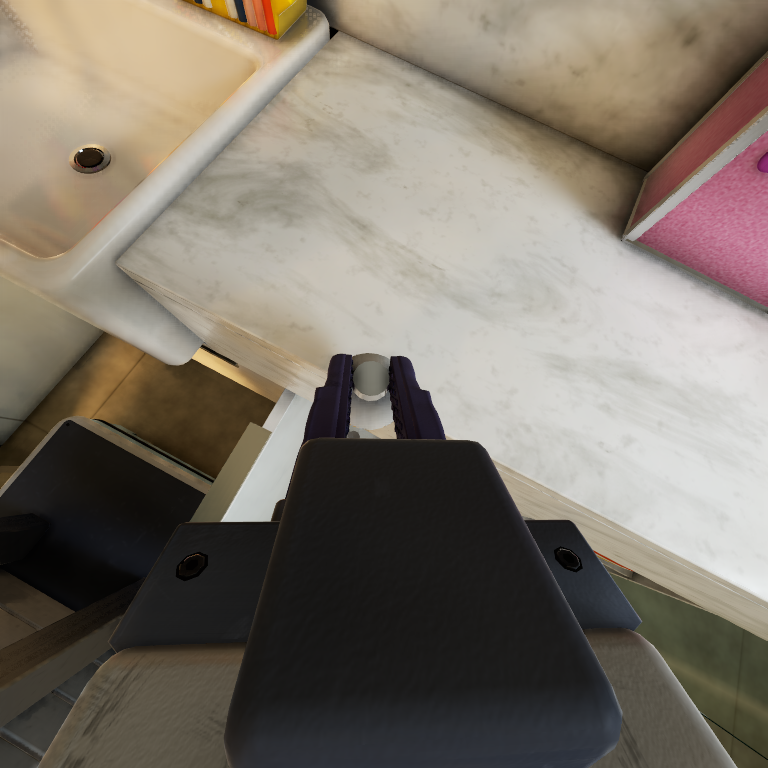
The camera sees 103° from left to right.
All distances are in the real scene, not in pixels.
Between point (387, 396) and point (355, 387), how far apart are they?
2.6cm

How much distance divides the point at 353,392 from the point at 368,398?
18 mm

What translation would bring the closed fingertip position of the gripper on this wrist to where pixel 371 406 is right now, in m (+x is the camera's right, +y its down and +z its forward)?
(0.000, 0.021, 0.003)

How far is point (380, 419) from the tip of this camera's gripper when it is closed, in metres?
0.029

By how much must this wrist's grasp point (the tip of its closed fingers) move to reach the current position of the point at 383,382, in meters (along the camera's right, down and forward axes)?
(0.007, 0.008, -0.011)

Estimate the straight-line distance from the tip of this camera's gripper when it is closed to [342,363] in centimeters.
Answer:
2.2

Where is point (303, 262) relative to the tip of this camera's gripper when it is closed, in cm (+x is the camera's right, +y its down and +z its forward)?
(-5.7, -8.9, 7.7)

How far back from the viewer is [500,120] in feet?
1.028

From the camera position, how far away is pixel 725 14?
217 millimetres

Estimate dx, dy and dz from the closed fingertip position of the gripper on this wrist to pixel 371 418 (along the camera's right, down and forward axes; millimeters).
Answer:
(0, 28, 2)

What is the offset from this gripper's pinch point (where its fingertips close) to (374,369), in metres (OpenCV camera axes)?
(0.002, 0.001, -0.010)

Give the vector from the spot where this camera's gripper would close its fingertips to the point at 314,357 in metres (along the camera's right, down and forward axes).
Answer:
(-0.044, -0.011, 0.056)

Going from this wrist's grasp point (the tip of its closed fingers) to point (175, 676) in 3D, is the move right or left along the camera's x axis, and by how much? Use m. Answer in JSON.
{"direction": "left", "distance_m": 0.019}

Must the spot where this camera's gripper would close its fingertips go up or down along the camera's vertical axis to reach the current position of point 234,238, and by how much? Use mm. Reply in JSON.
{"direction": "up", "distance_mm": 109}

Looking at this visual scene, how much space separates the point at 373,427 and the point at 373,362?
3.8 cm

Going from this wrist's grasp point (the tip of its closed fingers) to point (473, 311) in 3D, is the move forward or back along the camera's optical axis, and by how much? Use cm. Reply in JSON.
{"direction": "forward", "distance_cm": 7.9}

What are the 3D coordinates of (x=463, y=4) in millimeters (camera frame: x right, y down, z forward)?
(70, -336, 270)

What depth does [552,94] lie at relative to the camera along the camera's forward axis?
294 millimetres

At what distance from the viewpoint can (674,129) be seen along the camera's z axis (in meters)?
0.277

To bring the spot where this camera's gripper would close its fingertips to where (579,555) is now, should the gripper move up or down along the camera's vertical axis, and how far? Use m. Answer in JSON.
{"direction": "down", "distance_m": 0.041}
